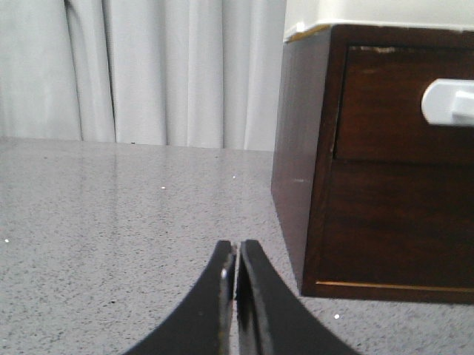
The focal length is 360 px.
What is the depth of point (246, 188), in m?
0.55
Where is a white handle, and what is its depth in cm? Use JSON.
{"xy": [448, 97], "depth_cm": 25.8}
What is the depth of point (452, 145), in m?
0.27
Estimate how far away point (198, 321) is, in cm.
7.0
